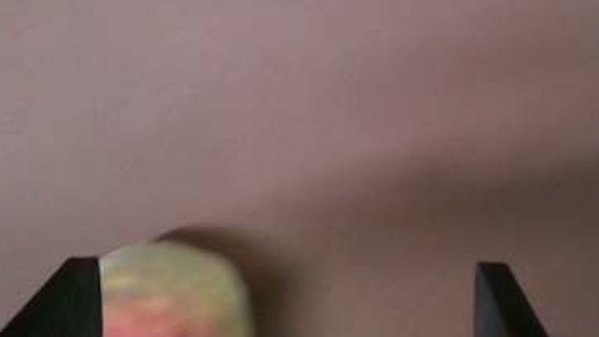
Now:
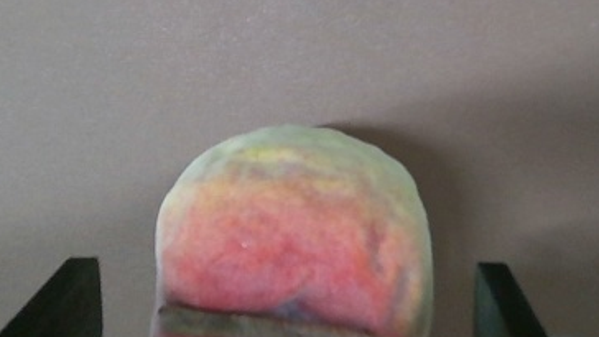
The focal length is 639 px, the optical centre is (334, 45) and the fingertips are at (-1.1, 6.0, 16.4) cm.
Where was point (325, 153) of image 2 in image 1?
[155, 274]
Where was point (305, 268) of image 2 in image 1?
out of view
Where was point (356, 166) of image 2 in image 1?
[176, 282]
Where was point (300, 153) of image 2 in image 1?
[138, 277]
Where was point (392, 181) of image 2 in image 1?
[206, 286]
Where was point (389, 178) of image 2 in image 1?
[204, 284]
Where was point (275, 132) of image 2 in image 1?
[126, 256]
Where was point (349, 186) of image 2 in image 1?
[169, 299]
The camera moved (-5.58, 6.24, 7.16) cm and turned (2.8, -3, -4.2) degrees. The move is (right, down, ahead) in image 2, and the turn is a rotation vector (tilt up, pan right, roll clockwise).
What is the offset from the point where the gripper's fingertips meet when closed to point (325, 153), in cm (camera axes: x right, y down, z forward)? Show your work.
Match in image 1: (155, 274)
Lens distortion: small
Without the rotation = (155, 274) rotated by (-2.8, 3, 4.2) degrees = (170, 294)
Shift in x = 170 - 325 = -155 px
Pixels from centre = 170 - 334 = -164 px
Depth = (focal length * move right - pixels from centre * move ahead) / shift = (639 * (-5.58) - (-164) * 7.16) / (-155) = (-3565.62 - (-1174.24)) / (-155) = -2391.38 / (-155) = 15.4 cm
Right of the camera = (x - centre x) * depth / focal length = (325 - 334) * 15.4 / 639 = -0.2 cm
Down from the camera = (y - centre y) * depth / focal length = (153 - 45) * 15.4 / 639 = 2.6 cm
From the fingertips = (right, down, depth) - fingertips = (-0.2, 2.6, 15.4) - (-1.1, 6.0, 16.4) = (0.9, -3.4, -1.0) cm
Would the fingertips close on that exact spot? no
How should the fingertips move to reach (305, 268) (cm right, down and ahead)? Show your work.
Match in image 1: out of view, so can't triangulate
Depth by eye ~ 13.9 cm
Right of the camera = (x - centre x) * depth / focal length = (305 - 334) * 13.9 / 639 = -0.6 cm
Down from the camera = (y - centre y) * depth / focal length = (268 - 45) * 13.9 / 639 = 4.9 cm
From the fingertips = (right, down, depth) - fingertips = (-0.6, 4.9, 13.9) - (-1.1, 6.0, 16.4) = (0.5, -1.1, -2.5) cm
Would the fingertips close on that exact spot? maybe
